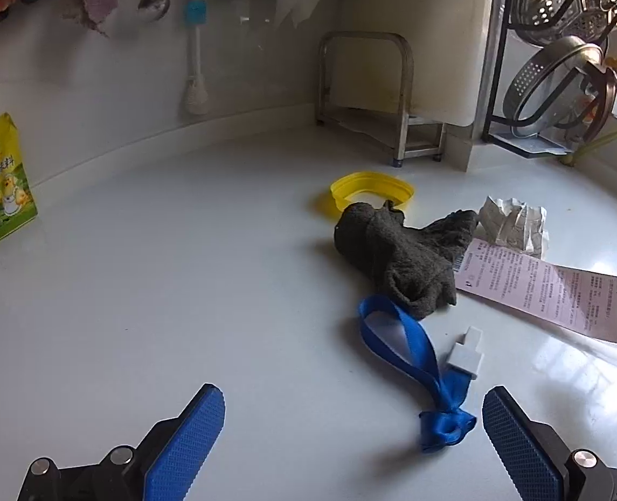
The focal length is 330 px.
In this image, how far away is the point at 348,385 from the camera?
16.5cm

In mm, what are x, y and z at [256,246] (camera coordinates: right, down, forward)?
(-42, -4, 269)

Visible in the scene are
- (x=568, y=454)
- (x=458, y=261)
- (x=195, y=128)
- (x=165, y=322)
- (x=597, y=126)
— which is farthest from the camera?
(x=195, y=128)

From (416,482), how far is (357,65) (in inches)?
18.63

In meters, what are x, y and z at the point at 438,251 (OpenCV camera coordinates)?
(0.093, -0.001, 0.226)

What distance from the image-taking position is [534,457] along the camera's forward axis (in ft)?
0.192

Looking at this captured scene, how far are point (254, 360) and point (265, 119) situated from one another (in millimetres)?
438

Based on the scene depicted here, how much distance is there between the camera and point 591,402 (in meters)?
0.132

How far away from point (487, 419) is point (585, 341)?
0.518 feet

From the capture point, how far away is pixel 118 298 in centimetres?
22.8

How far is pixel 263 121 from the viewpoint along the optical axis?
51.6 centimetres

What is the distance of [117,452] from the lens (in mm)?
65

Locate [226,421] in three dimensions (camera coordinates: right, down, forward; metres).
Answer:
(-0.045, 0.086, 0.151)

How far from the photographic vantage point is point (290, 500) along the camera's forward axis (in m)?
0.117

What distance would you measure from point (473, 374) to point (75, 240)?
1.294 feet

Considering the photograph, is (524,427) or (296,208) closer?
(524,427)

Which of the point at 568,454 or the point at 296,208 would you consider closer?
the point at 568,454

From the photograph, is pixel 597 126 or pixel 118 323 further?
pixel 597 126

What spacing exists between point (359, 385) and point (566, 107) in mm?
477

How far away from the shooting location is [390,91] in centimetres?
36.7

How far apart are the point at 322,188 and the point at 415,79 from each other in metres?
0.165

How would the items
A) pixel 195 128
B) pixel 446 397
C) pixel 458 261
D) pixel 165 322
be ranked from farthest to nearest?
1. pixel 195 128
2. pixel 458 261
3. pixel 165 322
4. pixel 446 397

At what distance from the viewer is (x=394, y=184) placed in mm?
324
